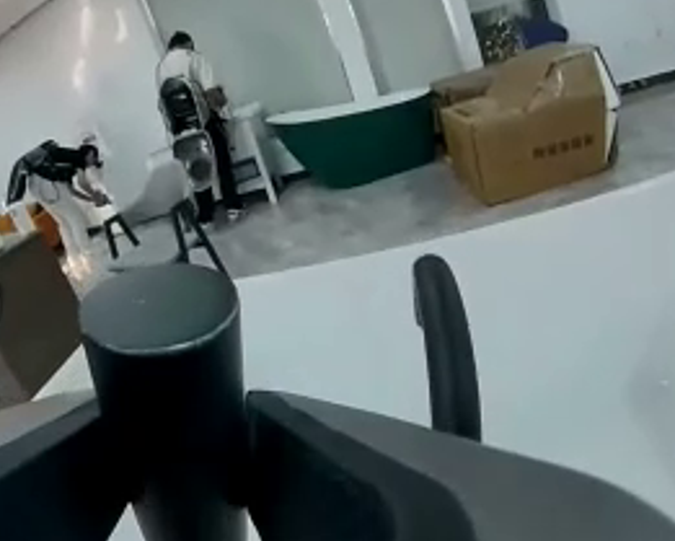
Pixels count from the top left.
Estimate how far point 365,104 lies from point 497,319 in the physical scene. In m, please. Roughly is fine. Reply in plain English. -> Close to 2.7m.
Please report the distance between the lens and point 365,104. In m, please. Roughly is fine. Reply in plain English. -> It's roughly 3.1m from the lens.
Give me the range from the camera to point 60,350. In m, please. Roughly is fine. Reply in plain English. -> About 1.4m.
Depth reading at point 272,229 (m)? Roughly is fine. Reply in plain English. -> About 2.8m.
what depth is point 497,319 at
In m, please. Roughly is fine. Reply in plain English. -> Estimated at 0.7m.
